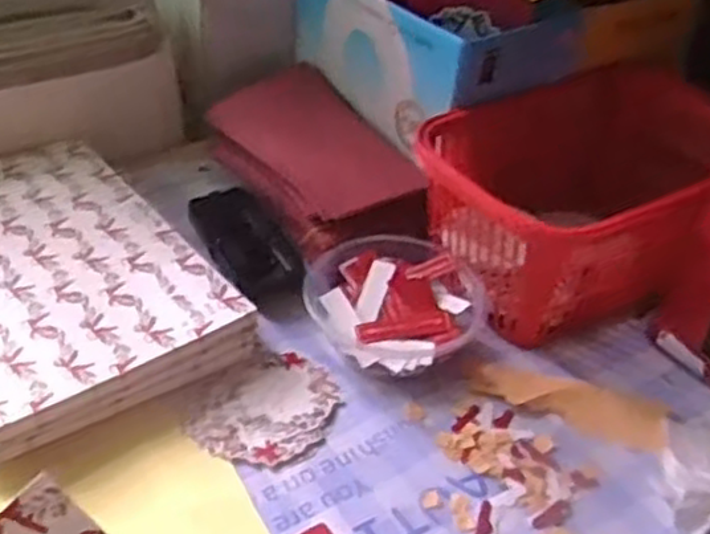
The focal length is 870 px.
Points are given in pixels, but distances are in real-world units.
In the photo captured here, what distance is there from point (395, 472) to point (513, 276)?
146mm

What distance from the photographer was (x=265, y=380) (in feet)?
1.77

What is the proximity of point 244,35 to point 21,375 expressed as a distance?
57.9cm

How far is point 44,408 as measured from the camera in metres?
0.47

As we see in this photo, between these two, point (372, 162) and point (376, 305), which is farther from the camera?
point (372, 162)

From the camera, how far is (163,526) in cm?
46.7

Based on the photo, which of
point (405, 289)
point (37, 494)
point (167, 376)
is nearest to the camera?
point (37, 494)

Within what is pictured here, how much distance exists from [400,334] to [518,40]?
9.77 inches

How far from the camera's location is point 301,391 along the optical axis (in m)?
0.54

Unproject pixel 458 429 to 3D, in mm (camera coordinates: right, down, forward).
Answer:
(62, 98, 527)

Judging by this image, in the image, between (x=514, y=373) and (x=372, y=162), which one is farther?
(x=372, y=162)

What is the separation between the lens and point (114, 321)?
526mm

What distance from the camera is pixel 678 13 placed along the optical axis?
64.2 centimetres

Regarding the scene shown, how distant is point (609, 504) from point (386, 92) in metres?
0.34

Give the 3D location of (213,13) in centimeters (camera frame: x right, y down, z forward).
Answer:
(-15.7, -28.2, 95.9)

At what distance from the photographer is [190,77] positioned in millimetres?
759

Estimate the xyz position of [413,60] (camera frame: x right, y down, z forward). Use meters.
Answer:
(0.041, -0.146, 0.616)

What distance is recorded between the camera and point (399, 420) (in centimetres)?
52.2

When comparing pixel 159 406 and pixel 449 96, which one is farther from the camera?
pixel 449 96

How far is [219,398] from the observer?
0.53 metres

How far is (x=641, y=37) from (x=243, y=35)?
0.46m

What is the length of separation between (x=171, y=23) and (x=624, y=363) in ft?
1.51

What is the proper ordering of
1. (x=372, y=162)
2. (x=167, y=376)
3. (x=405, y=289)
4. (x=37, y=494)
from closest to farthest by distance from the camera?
(x=37, y=494) < (x=167, y=376) < (x=405, y=289) < (x=372, y=162)
